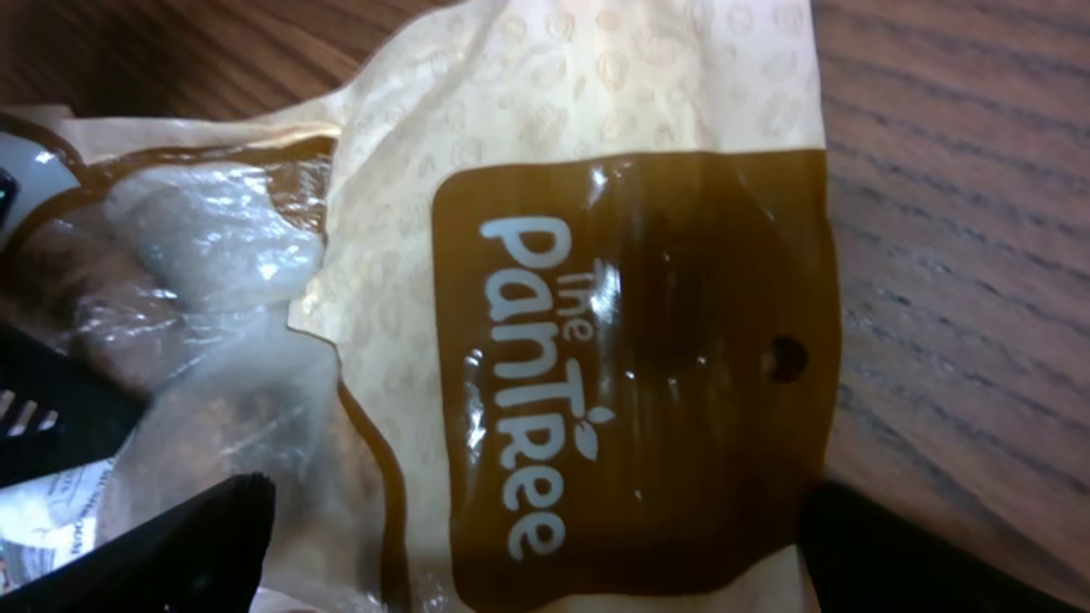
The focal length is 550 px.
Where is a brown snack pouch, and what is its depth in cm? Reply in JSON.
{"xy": [569, 300], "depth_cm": 8.8}
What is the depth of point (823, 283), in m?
0.10
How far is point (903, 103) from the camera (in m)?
0.10
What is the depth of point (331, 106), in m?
0.13
